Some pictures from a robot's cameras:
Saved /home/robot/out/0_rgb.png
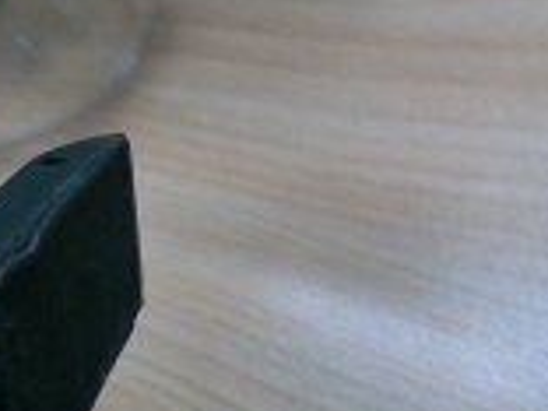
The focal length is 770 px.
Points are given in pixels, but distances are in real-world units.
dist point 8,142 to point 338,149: 7.0 cm
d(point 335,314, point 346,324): 0.3 cm
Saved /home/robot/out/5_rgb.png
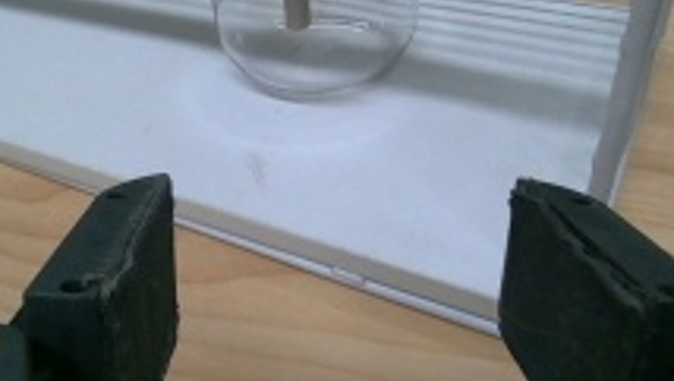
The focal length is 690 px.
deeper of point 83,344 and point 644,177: point 644,177
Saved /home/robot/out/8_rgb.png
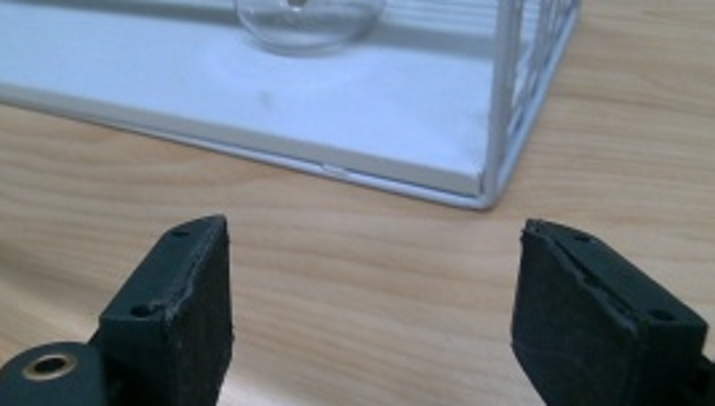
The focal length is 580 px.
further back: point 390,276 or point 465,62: point 465,62
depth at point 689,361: 7.3 cm
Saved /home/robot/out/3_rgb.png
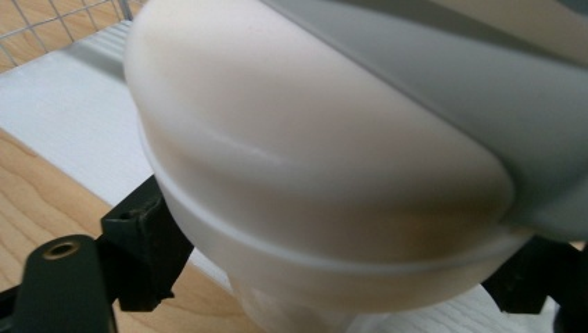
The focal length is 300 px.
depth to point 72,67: 25.0 cm
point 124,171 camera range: 17.8 cm
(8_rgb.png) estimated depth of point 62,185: 23.9 cm
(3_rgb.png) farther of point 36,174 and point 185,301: point 36,174
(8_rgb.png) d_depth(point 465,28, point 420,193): 6.2 cm
